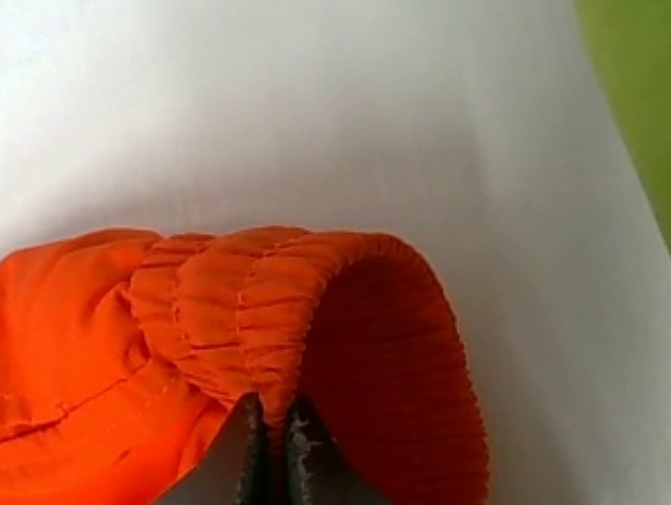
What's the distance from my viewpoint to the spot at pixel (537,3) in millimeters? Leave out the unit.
213

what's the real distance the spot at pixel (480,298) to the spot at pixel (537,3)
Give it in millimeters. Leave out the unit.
71

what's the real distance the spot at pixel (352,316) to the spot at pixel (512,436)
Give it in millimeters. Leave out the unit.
58

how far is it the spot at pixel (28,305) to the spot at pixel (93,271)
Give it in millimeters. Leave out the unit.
25

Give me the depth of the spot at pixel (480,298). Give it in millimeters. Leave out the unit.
216

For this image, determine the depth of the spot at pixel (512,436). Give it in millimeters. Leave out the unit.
211

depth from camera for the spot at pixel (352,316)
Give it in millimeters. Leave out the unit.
183

